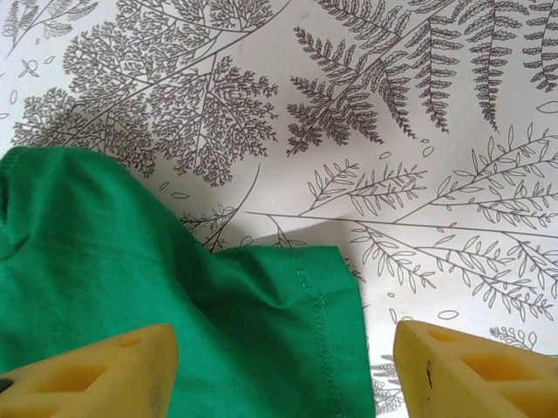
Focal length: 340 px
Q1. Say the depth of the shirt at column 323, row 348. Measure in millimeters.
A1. It's roughly 149 mm from the lens.

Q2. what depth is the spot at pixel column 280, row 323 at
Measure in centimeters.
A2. 15.2 cm.

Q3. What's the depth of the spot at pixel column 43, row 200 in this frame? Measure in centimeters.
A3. Roughly 15.0 cm.

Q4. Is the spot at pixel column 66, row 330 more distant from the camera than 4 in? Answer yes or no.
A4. yes

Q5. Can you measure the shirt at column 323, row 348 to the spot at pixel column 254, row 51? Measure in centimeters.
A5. Estimated: 13.5 cm.

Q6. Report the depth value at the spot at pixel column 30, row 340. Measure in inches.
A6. About 6.1 in.

